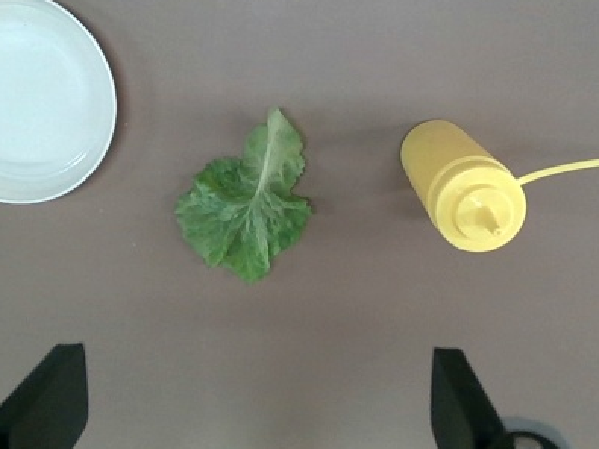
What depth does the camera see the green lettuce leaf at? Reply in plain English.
The green lettuce leaf sits 55.0 centimetres from the camera.
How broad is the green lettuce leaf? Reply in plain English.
To fit around the green lettuce leaf, the fingers should spread 14.1 centimetres.
